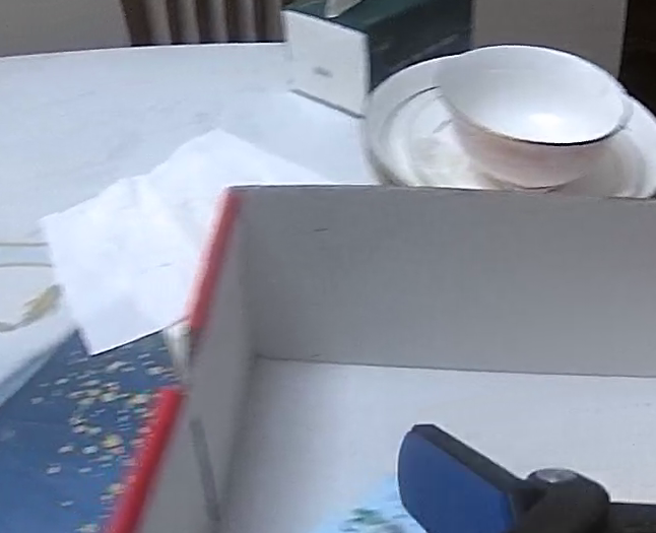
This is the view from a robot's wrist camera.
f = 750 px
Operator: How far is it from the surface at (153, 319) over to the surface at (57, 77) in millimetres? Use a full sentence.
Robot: The vector from the surface at (153, 319) to the surface at (57, 77) has a length of 361 millimetres.
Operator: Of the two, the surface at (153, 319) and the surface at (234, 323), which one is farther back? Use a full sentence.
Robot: Of the surface at (153, 319) and the surface at (234, 323), the camera is farther from the surface at (153, 319).
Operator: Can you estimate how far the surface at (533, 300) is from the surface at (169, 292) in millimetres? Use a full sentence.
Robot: As the crow flies, the surface at (169, 292) to the surface at (533, 300) is 207 millimetres.
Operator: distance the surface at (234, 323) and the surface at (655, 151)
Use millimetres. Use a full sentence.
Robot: The Euclidean distance from the surface at (234, 323) to the surface at (655, 151) measures 295 millimetres.
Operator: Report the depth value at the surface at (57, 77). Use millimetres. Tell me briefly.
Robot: The scene depth at the surface at (57, 77) is 668 millimetres.
